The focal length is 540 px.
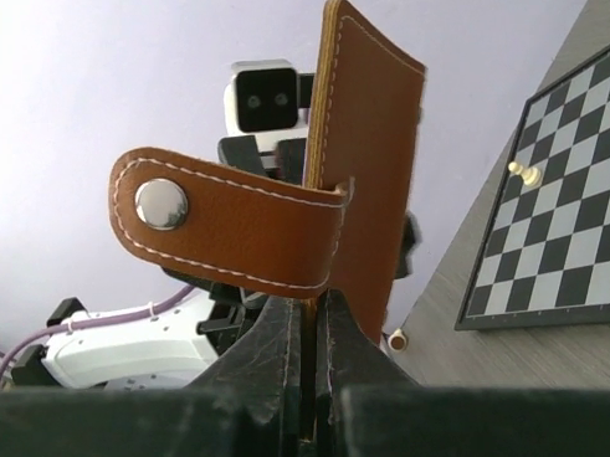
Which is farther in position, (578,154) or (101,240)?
(101,240)

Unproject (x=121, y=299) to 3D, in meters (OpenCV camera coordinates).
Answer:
(-0.281, 0.110, 0.832)

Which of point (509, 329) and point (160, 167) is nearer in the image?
point (160, 167)

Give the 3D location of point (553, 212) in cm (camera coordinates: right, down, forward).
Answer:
(24.1, -1.5, 51.0)

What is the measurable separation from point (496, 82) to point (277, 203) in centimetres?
76.7

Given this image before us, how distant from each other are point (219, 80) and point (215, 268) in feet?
2.322

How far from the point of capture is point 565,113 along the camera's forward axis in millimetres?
574

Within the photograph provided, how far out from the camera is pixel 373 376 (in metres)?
0.083

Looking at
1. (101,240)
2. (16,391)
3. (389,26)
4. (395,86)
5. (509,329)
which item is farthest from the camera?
(101,240)

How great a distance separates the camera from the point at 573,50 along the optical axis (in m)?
0.671

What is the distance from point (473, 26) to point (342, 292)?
2.418ft

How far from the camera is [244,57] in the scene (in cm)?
76.0

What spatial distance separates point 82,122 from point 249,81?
520mm

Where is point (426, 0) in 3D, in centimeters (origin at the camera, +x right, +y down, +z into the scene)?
(17.2, -32.1, 75.3)

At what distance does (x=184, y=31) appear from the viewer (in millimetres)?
750

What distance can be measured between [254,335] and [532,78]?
2.609 ft

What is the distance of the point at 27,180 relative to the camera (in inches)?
31.14

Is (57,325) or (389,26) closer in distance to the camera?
(57,325)

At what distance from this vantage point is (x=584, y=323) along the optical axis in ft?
1.325

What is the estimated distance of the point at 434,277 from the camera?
29.98 inches

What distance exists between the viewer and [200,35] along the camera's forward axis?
2.466 ft

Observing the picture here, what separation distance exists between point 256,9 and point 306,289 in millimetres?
718

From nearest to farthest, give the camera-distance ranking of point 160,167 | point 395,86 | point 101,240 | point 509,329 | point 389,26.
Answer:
point 160,167
point 395,86
point 509,329
point 389,26
point 101,240
